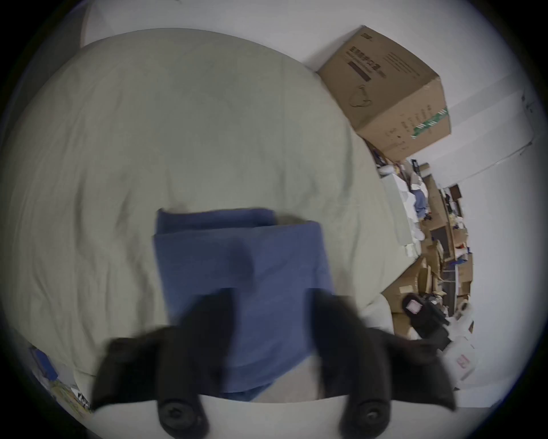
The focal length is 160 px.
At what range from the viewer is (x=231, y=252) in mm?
161

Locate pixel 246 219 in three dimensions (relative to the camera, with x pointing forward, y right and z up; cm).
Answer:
(21.6, -3.7, 0.0)

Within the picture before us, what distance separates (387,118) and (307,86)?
364 mm

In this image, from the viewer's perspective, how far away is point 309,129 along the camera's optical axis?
1.240ft

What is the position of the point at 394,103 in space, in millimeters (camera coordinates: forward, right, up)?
(412, 475, 462)

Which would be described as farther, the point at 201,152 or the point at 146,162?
the point at 201,152

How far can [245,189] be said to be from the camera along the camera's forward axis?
231 mm

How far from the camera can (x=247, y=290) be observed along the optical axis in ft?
0.51

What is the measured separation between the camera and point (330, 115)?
1.643 feet

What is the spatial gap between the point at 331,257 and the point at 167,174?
0.30m

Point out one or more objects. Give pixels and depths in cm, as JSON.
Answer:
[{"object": "shirt", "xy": [243, 267], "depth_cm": 16.0}]

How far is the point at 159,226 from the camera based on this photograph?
157 mm

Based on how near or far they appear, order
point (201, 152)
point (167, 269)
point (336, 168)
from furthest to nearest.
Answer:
point (336, 168), point (201, 152), point (167, 269)

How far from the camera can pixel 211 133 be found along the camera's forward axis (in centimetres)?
22.8

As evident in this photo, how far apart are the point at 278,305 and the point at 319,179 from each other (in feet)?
0.85

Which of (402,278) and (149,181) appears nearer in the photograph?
(149,181)

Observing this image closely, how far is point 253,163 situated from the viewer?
0.25m

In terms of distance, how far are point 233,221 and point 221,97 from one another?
26.8 centimetres
